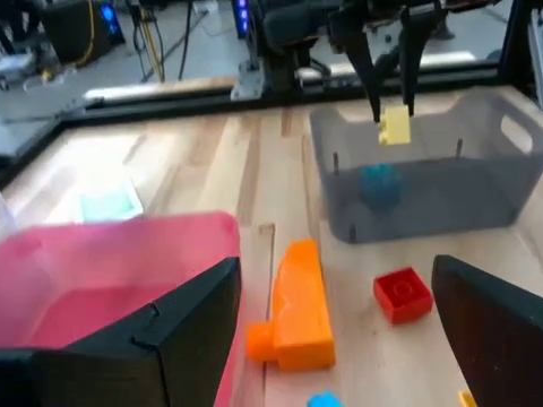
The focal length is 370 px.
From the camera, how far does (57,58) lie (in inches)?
161.42

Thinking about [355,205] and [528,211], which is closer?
[355,205]

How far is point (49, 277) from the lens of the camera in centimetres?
32.5

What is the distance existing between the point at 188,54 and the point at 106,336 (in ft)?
13.059

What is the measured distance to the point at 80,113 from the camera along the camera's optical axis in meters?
0.634

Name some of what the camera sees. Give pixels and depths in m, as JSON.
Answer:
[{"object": "orange brick", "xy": [300, 304], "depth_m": 0.249}, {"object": "blue brick", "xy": [378, 184], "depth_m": 0.281}, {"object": "red brick", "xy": [404, 293], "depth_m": 0.258}]

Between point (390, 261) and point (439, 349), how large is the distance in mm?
85

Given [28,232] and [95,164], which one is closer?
[28,232]

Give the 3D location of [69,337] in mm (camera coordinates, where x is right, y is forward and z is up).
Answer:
(-156, 298, -105)

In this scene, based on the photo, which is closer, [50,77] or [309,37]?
[309,37]

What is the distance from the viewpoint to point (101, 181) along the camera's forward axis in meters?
0.485

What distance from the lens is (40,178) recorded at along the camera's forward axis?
1.694 ft

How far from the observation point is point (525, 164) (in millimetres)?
264

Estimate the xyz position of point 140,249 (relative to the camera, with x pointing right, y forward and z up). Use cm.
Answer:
(-10.5, 30.8, -3.7)

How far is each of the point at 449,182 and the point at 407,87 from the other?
85 millimetres

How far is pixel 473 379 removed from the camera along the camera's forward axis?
0.266 ft

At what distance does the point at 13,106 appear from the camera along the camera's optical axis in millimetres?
3348

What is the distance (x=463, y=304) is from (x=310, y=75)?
1.899 feet
